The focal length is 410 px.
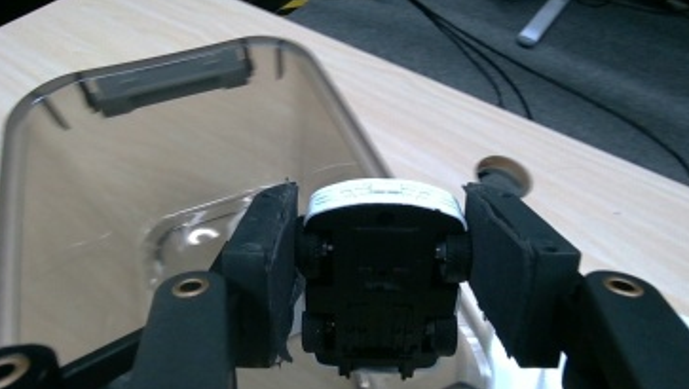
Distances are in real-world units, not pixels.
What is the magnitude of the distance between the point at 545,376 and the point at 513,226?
23.2cm

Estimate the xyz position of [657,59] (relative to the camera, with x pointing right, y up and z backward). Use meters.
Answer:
(1.190, 0.512, -1.539)

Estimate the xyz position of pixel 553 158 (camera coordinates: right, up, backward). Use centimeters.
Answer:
(19.5, 3.4, -38.2)

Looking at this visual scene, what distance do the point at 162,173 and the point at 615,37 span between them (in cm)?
189.0

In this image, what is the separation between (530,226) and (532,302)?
1.5 cm

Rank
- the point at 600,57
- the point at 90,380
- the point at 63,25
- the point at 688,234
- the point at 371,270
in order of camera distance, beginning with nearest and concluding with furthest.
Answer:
1. the point at 90,380
2. the point at 371,270
3. the point at 688,234
4. the point at 63,25
5. the point at 600,57

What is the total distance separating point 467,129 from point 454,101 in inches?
1.61

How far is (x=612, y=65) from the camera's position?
1.503 meters

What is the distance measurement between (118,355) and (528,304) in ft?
0.224

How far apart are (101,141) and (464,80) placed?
133.4cm

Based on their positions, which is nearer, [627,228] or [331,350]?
[331,350]

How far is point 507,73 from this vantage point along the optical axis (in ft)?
4.730

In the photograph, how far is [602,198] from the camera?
35.8 centimetres

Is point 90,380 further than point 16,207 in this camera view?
No

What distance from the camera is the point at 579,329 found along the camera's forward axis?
6.7cm

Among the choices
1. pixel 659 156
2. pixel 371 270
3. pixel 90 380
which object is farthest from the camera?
pixel 659 156

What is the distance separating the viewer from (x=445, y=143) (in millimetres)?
387

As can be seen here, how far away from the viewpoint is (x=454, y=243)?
0.306 feet

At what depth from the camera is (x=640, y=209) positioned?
0.352 m

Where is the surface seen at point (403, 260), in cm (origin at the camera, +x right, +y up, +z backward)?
(1.4, -1.5, -9.5)

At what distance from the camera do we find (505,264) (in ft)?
0.260

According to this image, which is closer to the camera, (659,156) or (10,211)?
(10,211)

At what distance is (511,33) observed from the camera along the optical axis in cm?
158.2
